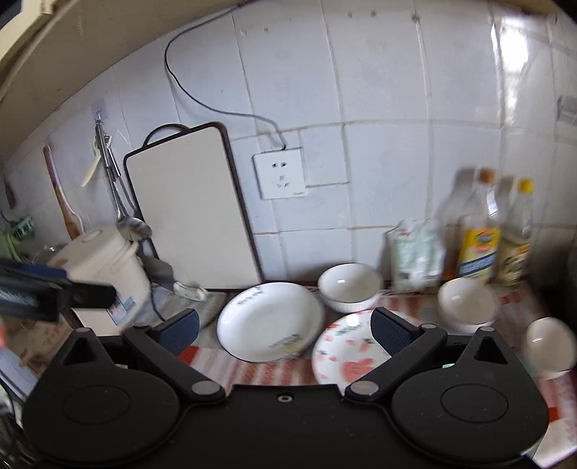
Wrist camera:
Camera distance of the surface at (453, 115) (m)?
0.341m
In three-dimensional space, how far apart are the surface at (498, 204) and the surface at (290, 380) (m)?
0.508m
For this image, determine the depth of the surface at (229, 198). (Unit: m)
0.498m
does the surface at (242, 65) sit further than 0.2m away from the lens
yes
